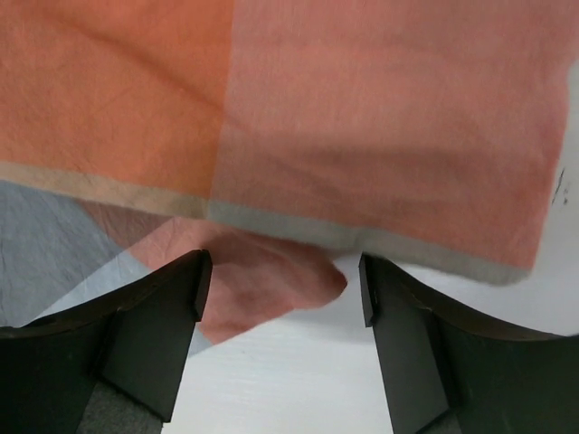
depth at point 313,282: 147 millimeters
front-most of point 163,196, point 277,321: Point 163,196
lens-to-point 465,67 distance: 98 millimeters
